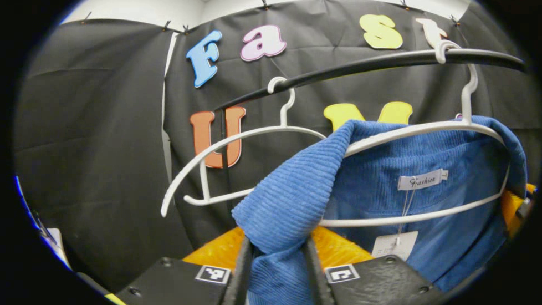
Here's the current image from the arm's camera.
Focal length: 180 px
the point at (x=261, y=257) range from camera - 9.7 centimeters
the point at (x=237, y=244) range from camera - 9.8 centimeters
the point at (x=348, y=96) range from camera - 56.6 centimeters
the point at (x=196, y=257) range from camera - 7.6 centimeters
the point at (x=275, y=242) range from camera - 9.7 centimeters
